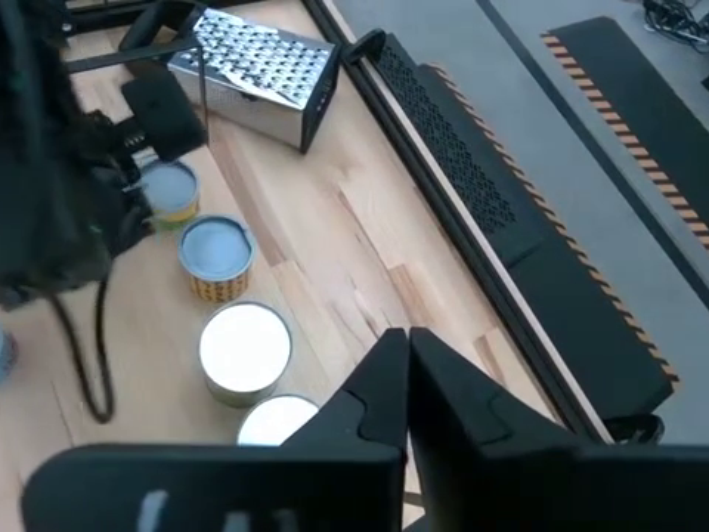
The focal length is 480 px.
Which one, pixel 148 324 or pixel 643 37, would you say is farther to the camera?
pixel 643 37

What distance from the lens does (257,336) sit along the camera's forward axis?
0.355m

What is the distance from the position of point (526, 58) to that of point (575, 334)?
1.277 meters

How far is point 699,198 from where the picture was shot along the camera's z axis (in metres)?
1.989

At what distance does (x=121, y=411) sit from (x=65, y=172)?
243 mm

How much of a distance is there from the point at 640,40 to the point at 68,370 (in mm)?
2833

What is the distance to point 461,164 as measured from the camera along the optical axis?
39.53 inches

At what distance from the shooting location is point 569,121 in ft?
6.581

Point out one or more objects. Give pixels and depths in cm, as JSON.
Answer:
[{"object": "blue-lidded orange can", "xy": [214, 247], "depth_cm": 41.9}]

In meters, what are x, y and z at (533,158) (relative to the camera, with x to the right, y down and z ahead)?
(0.707, -0.421, 1.875)

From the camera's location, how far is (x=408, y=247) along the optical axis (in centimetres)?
57.6

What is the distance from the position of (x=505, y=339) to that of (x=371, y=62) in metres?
0.415

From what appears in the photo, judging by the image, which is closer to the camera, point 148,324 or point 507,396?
point 507,396

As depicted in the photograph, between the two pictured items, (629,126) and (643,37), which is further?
(643,37)

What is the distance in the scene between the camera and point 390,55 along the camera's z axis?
106.9 cm

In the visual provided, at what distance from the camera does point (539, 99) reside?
2020 mm

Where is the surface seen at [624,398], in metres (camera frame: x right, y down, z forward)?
(0.859, 0.421, 1.503)

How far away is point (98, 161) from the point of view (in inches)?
12.02
